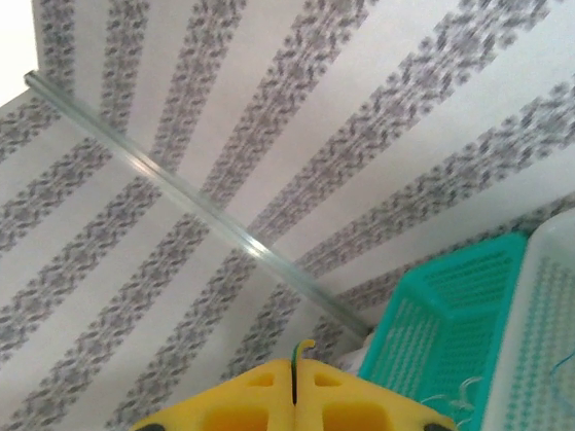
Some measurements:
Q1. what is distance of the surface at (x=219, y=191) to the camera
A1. 88.3 cm.

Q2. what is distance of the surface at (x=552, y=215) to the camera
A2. 53.0 cm.

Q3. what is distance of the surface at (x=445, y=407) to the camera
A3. 57.1 cm.

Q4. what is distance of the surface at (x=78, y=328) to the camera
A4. 74.8 cm.

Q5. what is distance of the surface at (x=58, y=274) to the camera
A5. 76.6 cm.

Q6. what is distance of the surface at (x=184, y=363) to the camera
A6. 80.2 cm.

